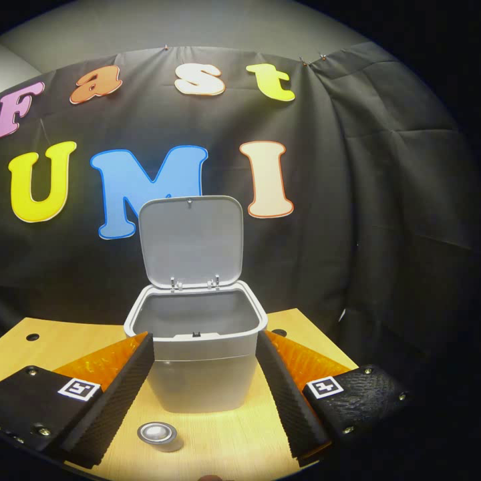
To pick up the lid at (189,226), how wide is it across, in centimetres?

That'd be about 19.4 centimetres.

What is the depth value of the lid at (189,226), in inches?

Depth: 15.5 inches.

